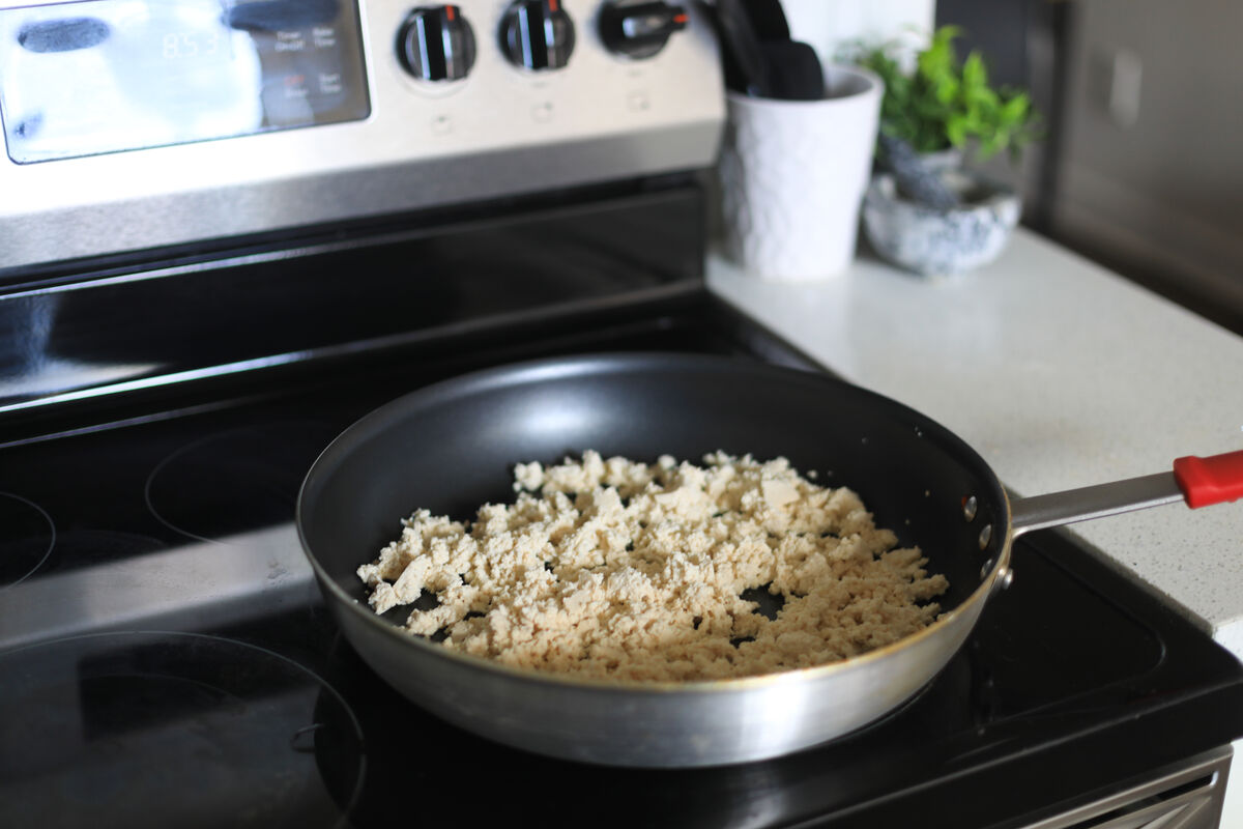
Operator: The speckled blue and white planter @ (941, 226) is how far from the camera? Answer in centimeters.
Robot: It's roughly 96.4 cm from the lens.
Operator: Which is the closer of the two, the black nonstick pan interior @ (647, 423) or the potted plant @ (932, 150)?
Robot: The black nonstick pan interior, I think.
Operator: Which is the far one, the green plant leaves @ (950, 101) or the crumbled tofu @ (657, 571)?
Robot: The green plant leaves is the more distant one.
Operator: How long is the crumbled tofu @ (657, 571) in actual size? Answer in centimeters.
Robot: I make the crumbled tofu @ (657, 571) about 26.2 cm.
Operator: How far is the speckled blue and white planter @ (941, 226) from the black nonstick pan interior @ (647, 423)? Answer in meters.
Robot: Roughly 0.225 m in a straight line.
